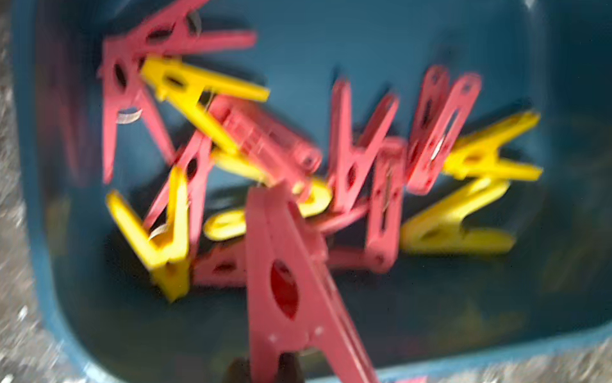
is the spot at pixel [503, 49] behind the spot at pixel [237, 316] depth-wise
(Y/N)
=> Y
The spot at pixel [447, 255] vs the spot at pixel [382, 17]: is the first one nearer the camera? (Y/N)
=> N
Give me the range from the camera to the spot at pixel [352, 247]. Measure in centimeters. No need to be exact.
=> 22 cm
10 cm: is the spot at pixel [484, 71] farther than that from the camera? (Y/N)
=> Y
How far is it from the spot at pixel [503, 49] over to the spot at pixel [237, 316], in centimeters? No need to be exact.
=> 18 cm
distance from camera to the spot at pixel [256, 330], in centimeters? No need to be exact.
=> 8 cm
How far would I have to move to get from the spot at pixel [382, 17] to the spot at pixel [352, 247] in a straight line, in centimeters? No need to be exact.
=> 10 cm
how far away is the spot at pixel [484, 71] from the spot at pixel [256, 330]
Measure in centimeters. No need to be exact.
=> 19 cm
